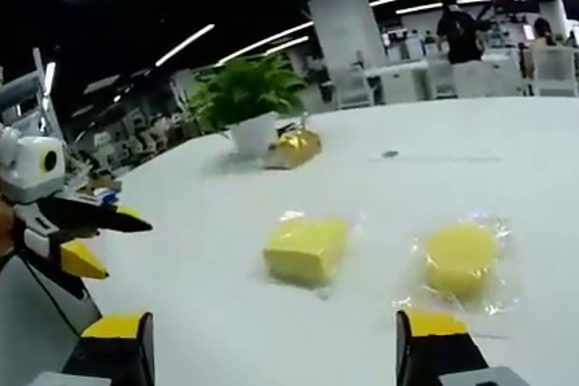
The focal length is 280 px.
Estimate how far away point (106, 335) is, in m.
0.078
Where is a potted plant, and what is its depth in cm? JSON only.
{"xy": [243, 101], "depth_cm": 81.8}
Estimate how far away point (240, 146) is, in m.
0.911
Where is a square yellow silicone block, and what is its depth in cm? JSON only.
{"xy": [303, 252], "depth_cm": 30.8}
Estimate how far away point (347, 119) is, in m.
1.043
